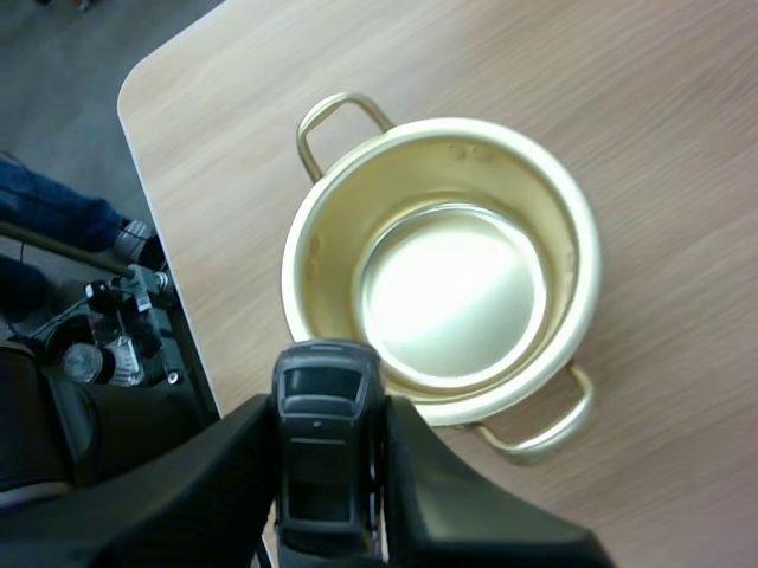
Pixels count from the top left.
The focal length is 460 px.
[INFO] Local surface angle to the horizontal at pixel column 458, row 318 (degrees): 3
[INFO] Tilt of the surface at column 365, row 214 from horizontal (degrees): 77
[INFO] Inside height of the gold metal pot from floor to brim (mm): 65
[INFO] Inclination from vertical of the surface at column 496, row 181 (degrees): 12
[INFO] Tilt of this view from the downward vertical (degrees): 23
